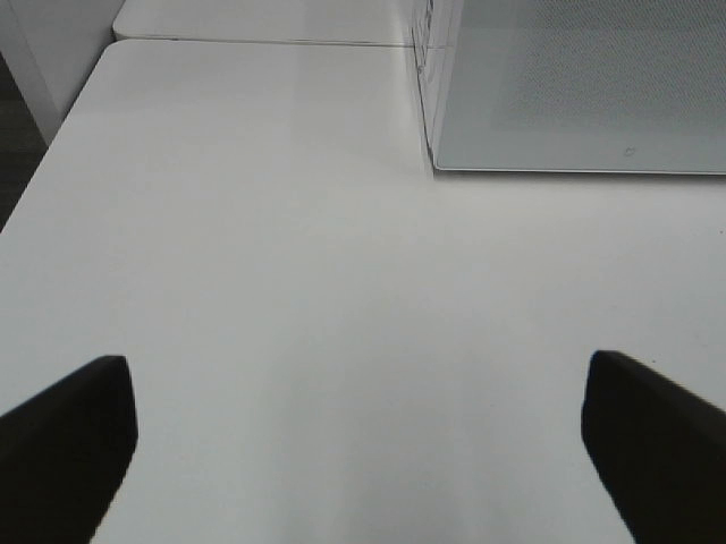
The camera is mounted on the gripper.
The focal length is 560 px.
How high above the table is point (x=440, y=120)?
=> 0.065 m.
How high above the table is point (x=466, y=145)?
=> 0.043 m.
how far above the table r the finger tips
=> 0.233 m.
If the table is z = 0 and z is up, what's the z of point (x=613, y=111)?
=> 0.076 m.
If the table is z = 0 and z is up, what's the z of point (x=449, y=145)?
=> 0.042 m.
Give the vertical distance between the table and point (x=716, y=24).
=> 0.154 m.
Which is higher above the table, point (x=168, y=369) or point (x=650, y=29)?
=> Point (x=650, y=29).
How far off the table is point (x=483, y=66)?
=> 0.121 m.
